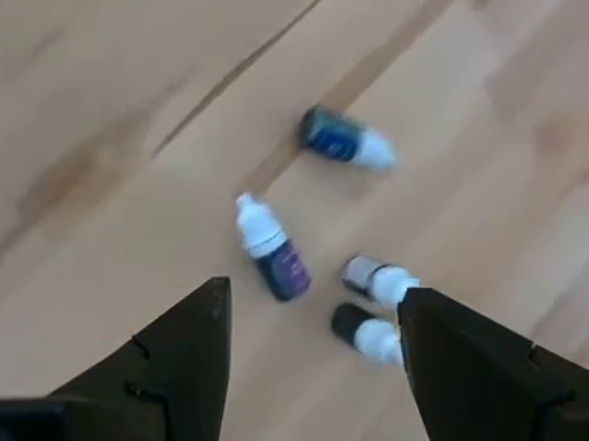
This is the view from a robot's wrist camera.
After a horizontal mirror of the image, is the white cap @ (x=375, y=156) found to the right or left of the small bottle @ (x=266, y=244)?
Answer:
Left.
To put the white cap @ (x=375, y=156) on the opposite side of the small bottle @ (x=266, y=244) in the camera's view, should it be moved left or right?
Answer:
Left.
